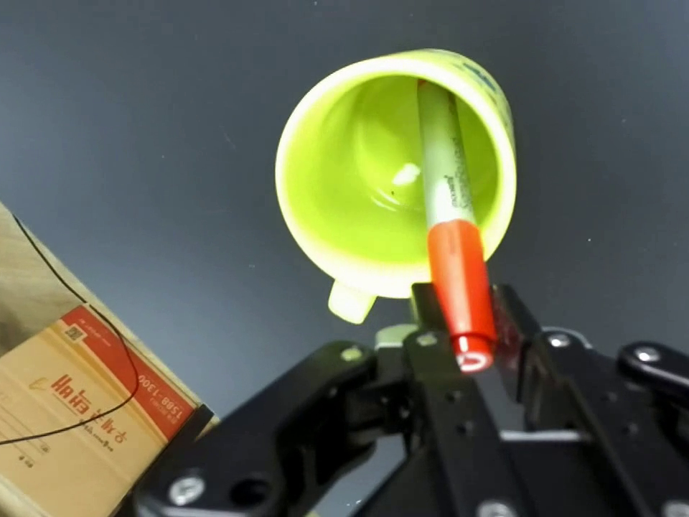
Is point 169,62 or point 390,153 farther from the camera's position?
point 169,62

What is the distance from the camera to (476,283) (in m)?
0.163

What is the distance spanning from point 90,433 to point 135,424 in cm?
10.3

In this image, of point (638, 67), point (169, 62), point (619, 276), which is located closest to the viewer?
point (638, 67)

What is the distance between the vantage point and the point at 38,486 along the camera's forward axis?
1.109m

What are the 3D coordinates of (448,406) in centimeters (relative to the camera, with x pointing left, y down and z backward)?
(-1.9, 2.7, -9.4)

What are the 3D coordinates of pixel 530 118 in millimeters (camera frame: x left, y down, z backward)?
(-89, -67, -249)

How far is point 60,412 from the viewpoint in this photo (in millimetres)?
1214

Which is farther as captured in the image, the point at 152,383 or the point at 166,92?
the point at 152,383

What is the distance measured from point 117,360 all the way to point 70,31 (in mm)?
1204

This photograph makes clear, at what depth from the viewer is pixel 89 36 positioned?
0.297 meters

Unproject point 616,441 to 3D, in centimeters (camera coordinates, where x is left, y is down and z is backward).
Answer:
(-4.4, 3.0, -8.4)

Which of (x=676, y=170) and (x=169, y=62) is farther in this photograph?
(x=169, y=62)

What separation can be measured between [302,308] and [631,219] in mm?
193

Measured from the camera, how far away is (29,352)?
124.8cm

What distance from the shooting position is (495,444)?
0.084 meters

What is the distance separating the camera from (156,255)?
0.348 m

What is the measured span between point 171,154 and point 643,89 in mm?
250

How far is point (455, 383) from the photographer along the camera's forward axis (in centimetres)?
10.1

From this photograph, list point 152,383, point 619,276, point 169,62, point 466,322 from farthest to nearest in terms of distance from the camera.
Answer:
point 152,383, point 169,62, point 619,276, point 466,322

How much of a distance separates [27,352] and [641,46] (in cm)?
136.7

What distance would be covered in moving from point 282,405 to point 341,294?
12.5cm

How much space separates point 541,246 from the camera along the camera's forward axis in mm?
273
